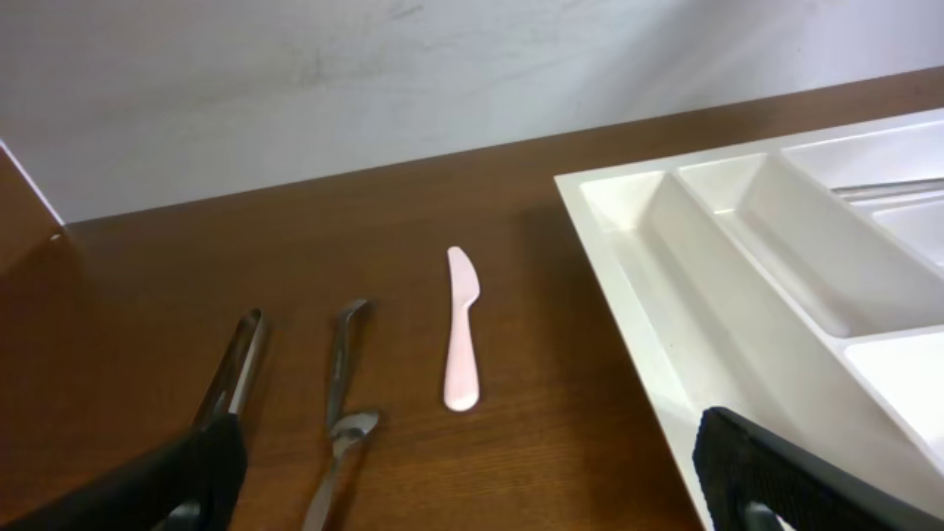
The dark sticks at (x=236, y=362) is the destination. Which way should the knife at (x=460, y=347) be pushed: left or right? left
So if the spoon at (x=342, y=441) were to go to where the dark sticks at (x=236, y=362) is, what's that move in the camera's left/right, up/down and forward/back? 98 millimeters to the left; 33 millimeters up; 69 millimeters forward
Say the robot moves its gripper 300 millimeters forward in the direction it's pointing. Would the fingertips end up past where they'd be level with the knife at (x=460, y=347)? yes
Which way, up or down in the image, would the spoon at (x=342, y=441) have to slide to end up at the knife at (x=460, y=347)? up
